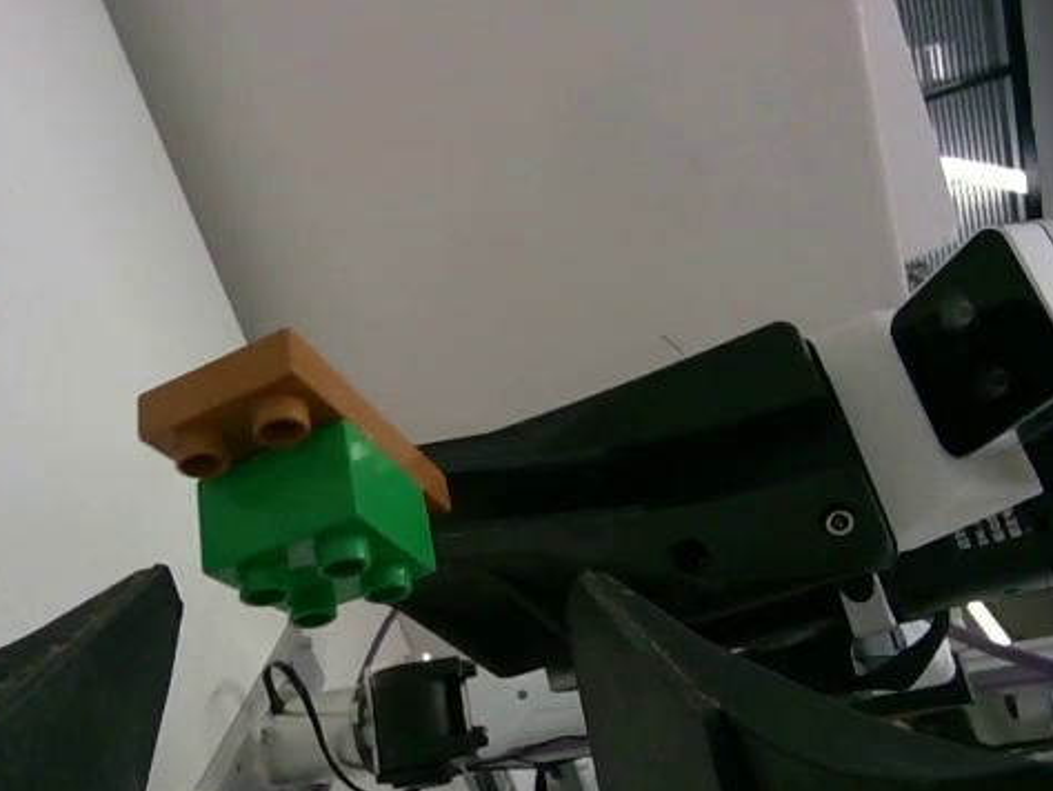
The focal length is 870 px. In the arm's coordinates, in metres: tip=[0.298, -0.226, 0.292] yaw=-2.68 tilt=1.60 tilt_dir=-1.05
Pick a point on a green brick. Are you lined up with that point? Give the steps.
Green brick: pixel (318, 523)
Where the gripper would land if lowered vertically: (348, 593)
Error right in the picture ≈ -0.014 m
Error up in the picture ≈ 0.005 m
Picture right, in the arm's axes = (cos(yaw), sin(yaw)) = (cos(-2.68), sin(-2.68)) = (-0.895, -0.445)
Picture up, in the arm's axes = (-sin(yaw), cos(yaw)) = (0.445, -0.895)
Move = error right × picture right + error up × picture up = -0.014 × (-0.895, -0.445) + 0.005 × (0.445, -0.895) = (0.015, 0.002) m
Goal = tip + move = (0.298, -0.226) + (0.015, 0.002) = (0.313, -0.224) m
Distance to move = √(0.015² + 0.002²) = 0.015 m
Lined up (within 0.02 m)? 0.015 < 0.02, so yes
